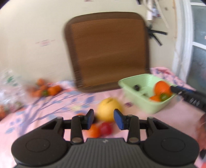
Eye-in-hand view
> how wide would u say the red fruit at pixel (106, 128) is
(Unit: centimetres)
2.8 cm.
> Of the pink sheet at pixel (51, 103) and the yellow fruit at pixel (109, 109), which lies nearer to the camera?
(a) the yellow fruit
(b) the pink sheet
a
